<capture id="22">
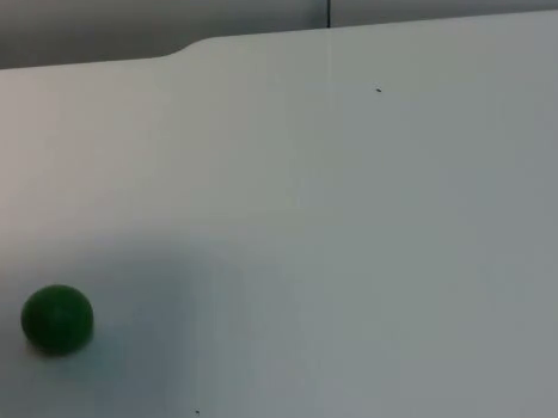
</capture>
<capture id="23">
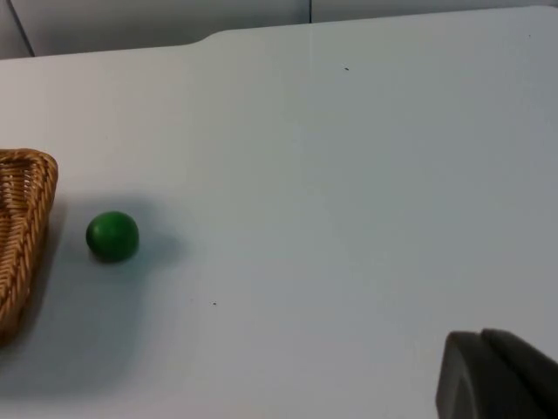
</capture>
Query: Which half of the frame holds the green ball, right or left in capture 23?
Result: left
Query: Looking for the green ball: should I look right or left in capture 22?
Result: left
